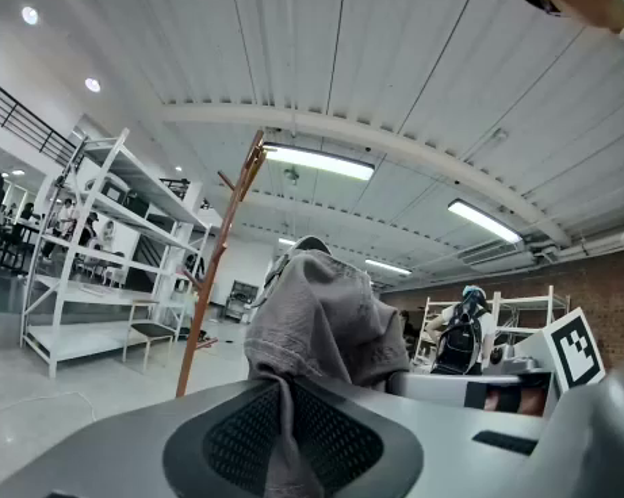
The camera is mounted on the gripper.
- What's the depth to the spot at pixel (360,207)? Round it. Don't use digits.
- three hundred sixty-three centimetres
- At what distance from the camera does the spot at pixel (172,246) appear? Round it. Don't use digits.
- two hundred eighty-nine centimetres
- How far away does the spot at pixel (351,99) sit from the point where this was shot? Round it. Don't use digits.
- one hundred seventy-four centimetres
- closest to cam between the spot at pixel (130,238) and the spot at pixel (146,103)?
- the spot at pixel (146,103)
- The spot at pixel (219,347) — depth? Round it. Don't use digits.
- three hundred two centimetres
